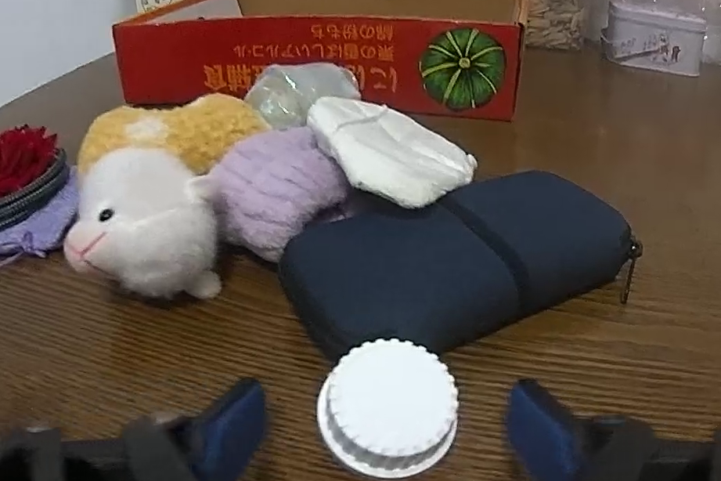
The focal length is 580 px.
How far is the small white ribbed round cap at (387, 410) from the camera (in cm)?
16.6
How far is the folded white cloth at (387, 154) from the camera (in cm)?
24.8
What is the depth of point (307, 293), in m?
0.195
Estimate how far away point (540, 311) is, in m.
0.217
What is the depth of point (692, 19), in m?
0.516
